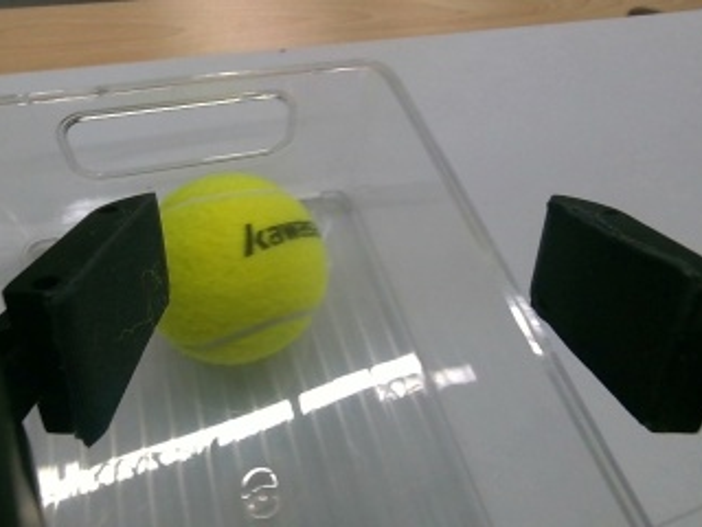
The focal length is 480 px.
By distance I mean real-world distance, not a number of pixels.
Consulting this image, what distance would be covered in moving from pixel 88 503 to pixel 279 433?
66mm

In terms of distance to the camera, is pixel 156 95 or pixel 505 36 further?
pixel 505 36

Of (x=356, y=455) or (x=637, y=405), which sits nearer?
(x=637, y=405)

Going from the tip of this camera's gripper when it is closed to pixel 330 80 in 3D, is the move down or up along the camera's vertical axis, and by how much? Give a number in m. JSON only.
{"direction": "up", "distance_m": 0.067}

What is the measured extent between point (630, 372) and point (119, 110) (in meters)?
0.17

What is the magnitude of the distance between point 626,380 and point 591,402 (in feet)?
0.46

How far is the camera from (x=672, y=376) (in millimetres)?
76

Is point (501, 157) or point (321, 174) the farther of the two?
point (501, 157)

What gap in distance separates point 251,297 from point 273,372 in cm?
4.4

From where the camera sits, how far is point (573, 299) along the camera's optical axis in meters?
0.09

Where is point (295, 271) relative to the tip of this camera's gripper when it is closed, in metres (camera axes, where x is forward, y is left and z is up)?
(0.052, 0.017, -0.007)

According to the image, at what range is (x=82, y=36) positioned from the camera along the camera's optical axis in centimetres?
31.0

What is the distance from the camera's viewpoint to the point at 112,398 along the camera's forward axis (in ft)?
0.26

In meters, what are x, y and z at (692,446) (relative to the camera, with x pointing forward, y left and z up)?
(0.205, -0.141, -0.076)

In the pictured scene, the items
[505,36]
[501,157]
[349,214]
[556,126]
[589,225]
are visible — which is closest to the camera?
[589,225]

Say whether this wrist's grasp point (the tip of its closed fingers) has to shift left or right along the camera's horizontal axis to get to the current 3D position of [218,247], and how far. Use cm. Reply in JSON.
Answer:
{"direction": "left", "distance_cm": 4.0}

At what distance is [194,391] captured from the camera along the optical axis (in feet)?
0.57

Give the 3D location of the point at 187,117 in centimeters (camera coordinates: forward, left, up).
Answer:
(25.1, 8.8, 7.9)

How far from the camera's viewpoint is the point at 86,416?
7.2cm

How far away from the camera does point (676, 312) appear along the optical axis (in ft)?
0.24

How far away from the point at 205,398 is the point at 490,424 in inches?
4.41

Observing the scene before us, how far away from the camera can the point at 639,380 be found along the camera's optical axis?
0.266ft

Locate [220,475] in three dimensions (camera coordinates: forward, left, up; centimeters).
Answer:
(16.1, 4.5, -7.3)

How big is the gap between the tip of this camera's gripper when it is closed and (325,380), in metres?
0.09

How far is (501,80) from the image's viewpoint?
0.32 metres

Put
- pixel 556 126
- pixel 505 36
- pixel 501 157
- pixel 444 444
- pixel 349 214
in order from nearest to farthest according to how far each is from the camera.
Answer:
pixel 444 444 → pixel 349 214 → pixel 501 157 → pixel 556 126 → pixel 505 36

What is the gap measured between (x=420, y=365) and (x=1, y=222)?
0.19 metres
